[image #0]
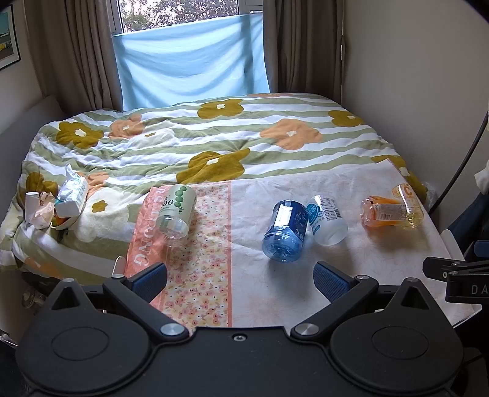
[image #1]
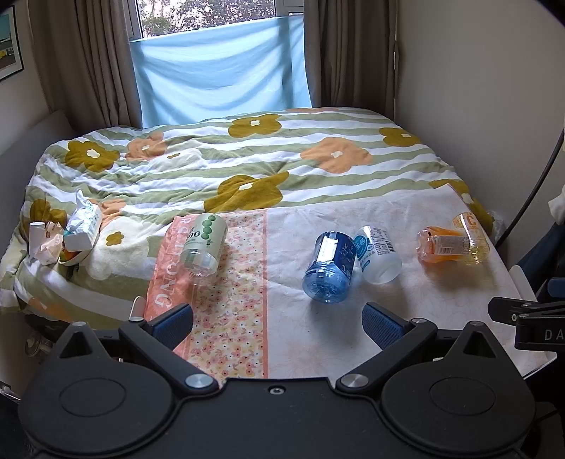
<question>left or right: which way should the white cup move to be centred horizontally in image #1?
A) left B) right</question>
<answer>A</answer>
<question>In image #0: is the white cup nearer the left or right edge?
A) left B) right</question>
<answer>B</answer>
